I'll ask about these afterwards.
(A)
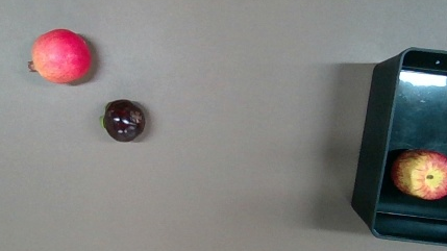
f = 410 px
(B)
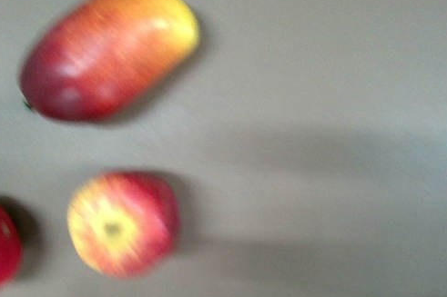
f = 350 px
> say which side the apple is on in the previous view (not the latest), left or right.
right
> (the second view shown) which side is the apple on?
left
